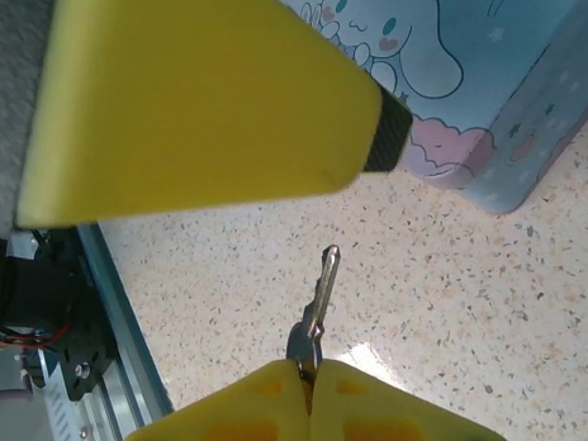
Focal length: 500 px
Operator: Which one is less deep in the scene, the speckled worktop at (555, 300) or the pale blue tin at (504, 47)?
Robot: The pale blue tin is nearer the lens.
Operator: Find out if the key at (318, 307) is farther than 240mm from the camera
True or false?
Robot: False
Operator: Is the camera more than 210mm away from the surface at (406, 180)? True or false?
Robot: True
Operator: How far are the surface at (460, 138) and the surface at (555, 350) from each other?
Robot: The distance is about 104mm.
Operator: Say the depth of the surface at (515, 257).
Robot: The surface at (515, 257) sits about 229mm away.
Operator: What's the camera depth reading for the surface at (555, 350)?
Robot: I'd estimate 210mm.
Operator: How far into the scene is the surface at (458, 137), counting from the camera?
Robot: Approximately 179mm.
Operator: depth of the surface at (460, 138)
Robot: Its depth is about 178mm.
